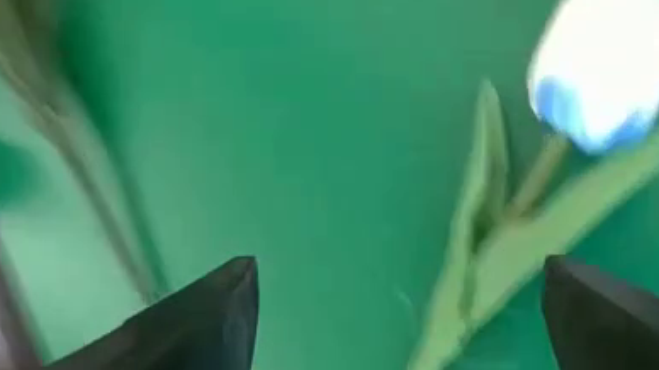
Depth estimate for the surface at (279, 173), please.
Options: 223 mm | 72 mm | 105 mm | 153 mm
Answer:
223 mm
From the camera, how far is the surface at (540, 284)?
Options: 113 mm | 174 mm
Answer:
174 mm
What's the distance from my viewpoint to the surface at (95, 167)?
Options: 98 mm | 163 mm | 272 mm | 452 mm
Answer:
272 mm
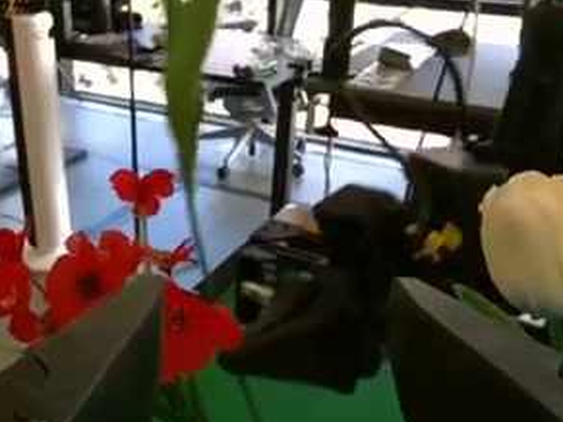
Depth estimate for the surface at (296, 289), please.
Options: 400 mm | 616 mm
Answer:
400 mm
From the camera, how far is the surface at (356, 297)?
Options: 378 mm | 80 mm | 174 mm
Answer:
378 mm
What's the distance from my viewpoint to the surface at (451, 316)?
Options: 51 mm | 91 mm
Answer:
91 mm
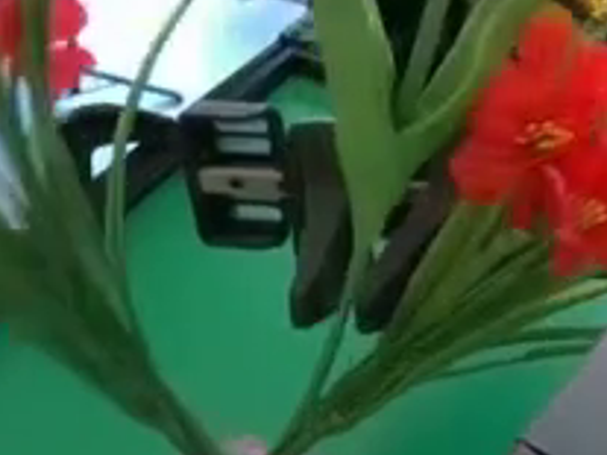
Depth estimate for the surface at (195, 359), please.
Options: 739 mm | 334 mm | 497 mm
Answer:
497 mm
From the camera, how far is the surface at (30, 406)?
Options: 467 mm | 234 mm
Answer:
467 mm
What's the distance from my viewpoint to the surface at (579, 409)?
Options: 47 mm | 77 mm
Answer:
77 mm
